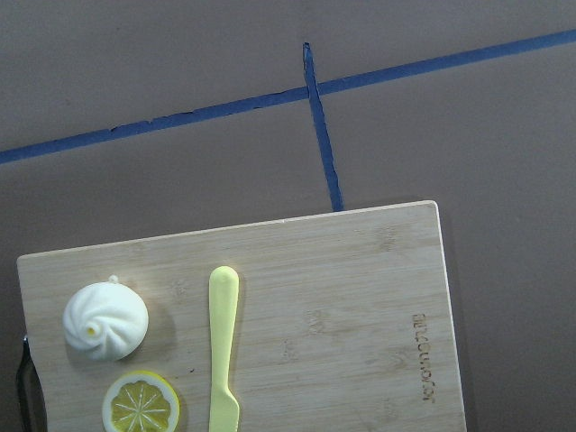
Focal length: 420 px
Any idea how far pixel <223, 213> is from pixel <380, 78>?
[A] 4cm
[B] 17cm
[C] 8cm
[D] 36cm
[B]
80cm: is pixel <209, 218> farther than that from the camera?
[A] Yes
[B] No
[B]
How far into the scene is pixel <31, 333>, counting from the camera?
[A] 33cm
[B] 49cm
[A]
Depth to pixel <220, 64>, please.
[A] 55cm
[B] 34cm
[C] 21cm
[B]
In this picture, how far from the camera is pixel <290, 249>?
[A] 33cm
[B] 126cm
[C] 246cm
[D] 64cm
[A]
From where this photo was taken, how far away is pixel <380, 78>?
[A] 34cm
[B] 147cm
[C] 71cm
[A]
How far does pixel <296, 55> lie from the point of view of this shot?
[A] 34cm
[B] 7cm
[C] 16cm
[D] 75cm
[A]
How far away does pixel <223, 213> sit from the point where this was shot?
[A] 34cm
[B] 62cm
[A]
